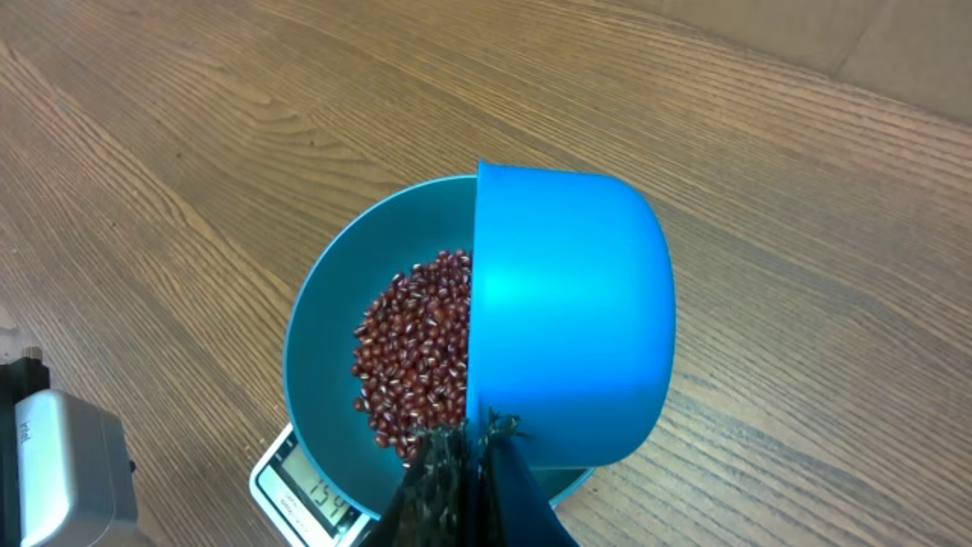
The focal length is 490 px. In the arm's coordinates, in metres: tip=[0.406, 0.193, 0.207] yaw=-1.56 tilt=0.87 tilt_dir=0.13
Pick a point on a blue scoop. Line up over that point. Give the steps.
Blue scoop: pixel (571, 327)
Where the gripper would land: (536, 483)
Offset right in the picture ≈ 0.019 m
Offset up in the picture ≈ 0.023 m
Picture right, in the arm's axes = (cos(yaw), sin(yaw)) = (cos(-1.56), sin(-1.56)) = (0.011, -1.000)
Picture up, in the arm's axes = (-sin(yaw), cos(yaw)) = (1.000, 0.011)
Move = offset right × picture right + offset up × picture up = 0.019 × (0.011, -1.000) + 0.023 × (1.000, 0.011) = (0.023, -0.019) m
New position = tip + move = (0.406, 0.193) + (0.023, -0.019) = (0.429, 0.174) m
Distance to move = √(0.023² + (-0.019)²) = 0.030 m
Lined up already (within 0.02 m)? 0.030 ≥ 0.02, so no
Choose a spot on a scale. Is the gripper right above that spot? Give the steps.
Scale: pixel (315, 517)
Where the gripper would land: (536, 483)
Offset right in the picture ≈ -0.126 m
Offset up in the picture ≈ -0.019 m
Picture right, in the arm's axes = (cos(yaw), sin(yaw)) = (cos(-1.56), sin(-1.56)) = (0.011, -1.000)
Picture up, in the arm's axes = (-sin(yaw), cos(yaw)) = (1.000, 0.011)
Move = offset right × picture right + offset up × picture up = -0.126 × (0.011, -1.000) + (-0.019) × (1.000, 0.011) = (-0.020, 0.126) m
New position = tip + move = (0.406, 0.193) + (-0.020, 0.126) = (0.386, 0.319) m
Distance to move = √((-0.020)² + 0.126²) = 0.128 m
Lined up (within 0.02 m)? 0.128 ≥ 0.02, so no
